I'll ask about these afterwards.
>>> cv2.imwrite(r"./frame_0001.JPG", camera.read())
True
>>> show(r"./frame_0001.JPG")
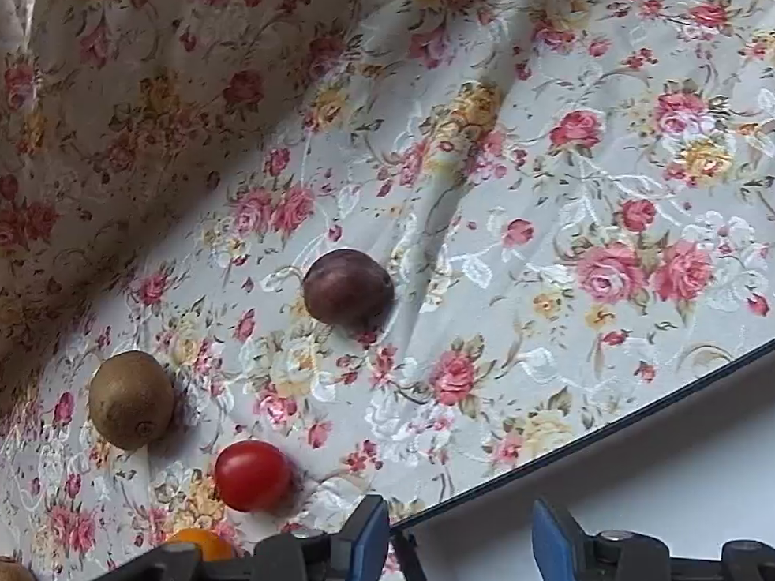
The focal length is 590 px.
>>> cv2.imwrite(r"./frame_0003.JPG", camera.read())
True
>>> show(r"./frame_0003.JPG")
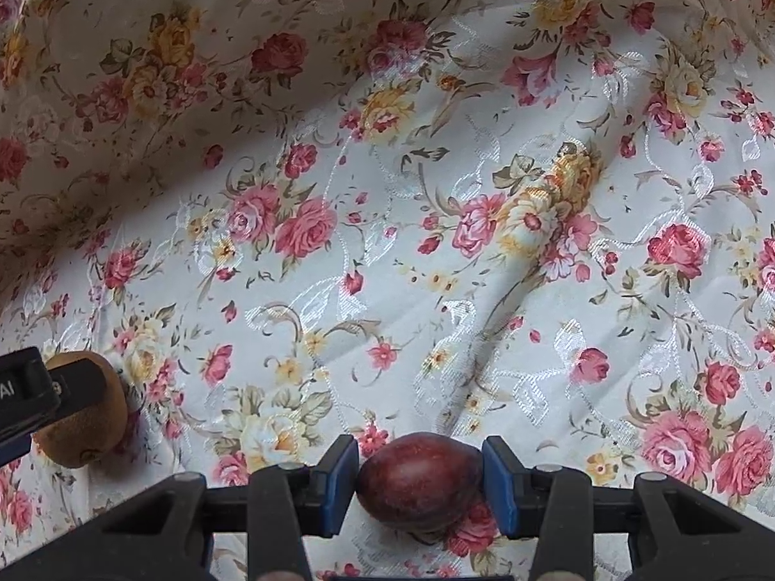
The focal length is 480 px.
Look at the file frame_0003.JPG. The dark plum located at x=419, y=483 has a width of 0.03 m.
